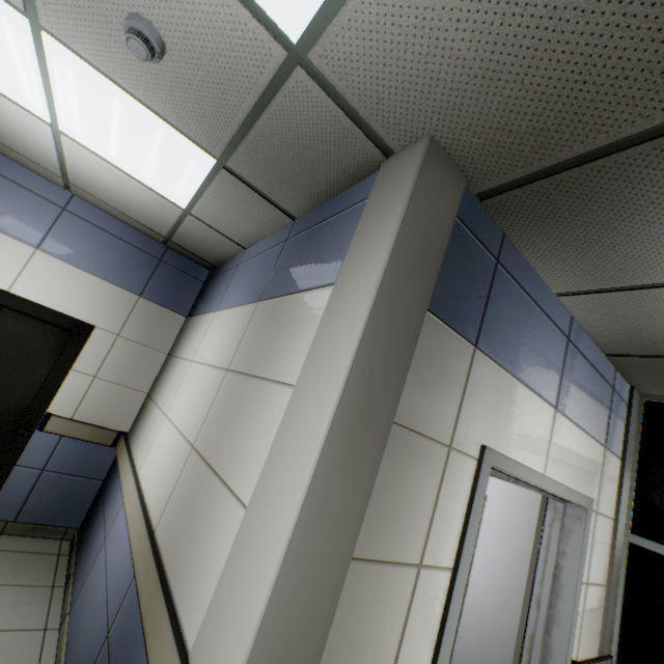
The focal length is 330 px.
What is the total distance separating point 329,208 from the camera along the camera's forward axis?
2027mm

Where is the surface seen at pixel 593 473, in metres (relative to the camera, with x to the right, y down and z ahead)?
(2.00, 1.08, 2.53)

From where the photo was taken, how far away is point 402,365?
4.29ft

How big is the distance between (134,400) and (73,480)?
95 cm

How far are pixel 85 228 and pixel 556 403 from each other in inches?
183

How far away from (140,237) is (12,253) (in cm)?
114

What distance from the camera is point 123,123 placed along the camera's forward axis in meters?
2.11

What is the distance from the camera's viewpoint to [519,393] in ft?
6.21

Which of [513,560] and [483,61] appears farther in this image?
[513,560]

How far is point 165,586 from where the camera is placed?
1415 mm

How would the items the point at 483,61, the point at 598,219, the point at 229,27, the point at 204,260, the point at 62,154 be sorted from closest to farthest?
the point at 483,61
the point at 229,27
the point at 598,219
the point at 62,154
the point at 204,260

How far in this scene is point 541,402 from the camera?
2.05m

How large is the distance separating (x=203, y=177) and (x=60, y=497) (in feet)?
11.7

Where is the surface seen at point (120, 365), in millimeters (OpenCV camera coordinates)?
(-2385, 381, 3750)

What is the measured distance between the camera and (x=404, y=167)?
1472 mm

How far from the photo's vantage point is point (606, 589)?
8.63 feet

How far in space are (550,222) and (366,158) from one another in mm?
965

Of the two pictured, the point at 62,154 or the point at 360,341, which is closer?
the point at 360,341

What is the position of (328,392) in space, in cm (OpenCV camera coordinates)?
(-1, 21, 117)

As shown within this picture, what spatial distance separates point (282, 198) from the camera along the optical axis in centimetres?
225

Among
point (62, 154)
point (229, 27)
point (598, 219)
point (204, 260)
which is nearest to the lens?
point (229, 27)

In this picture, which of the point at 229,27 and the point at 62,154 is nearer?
the point at 229,27

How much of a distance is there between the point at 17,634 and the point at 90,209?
368cm
